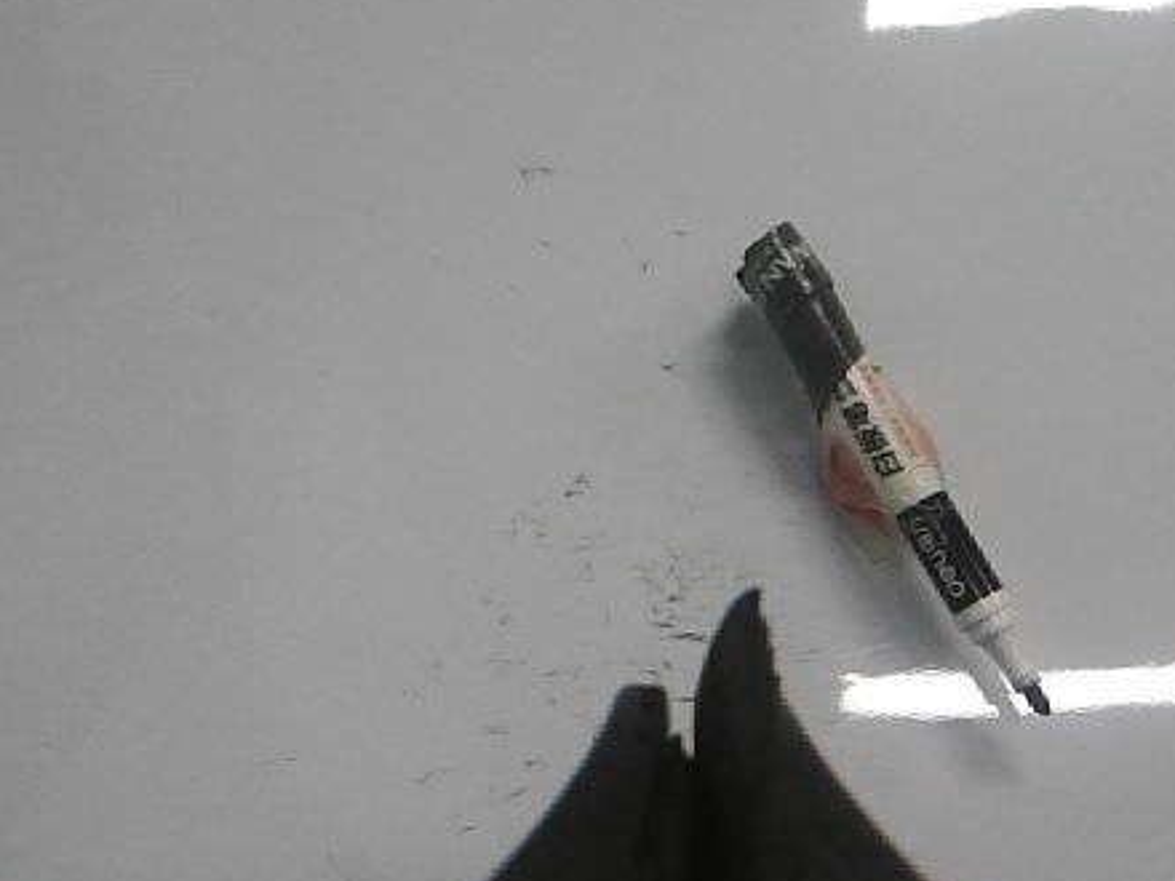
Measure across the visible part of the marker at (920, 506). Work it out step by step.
Physical size: about 13.9 cm
Endpoints: (757, 241), (1048, 714)
Size in the image = sqrt((1048 - 757)^2 + (714 - 241)^2) = 555 px
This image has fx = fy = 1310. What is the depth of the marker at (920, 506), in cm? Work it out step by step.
Distance = focal length * physical size / size in the image = 1310 * 13.9 / 555 = 32.8 cm
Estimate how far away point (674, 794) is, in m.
0.10
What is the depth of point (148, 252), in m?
0.37
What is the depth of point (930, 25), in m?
0.38
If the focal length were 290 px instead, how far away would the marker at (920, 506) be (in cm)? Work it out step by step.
Distance = focal length * physical size / size in the image = 290 * 13.9 / 555 = 7.3 cm
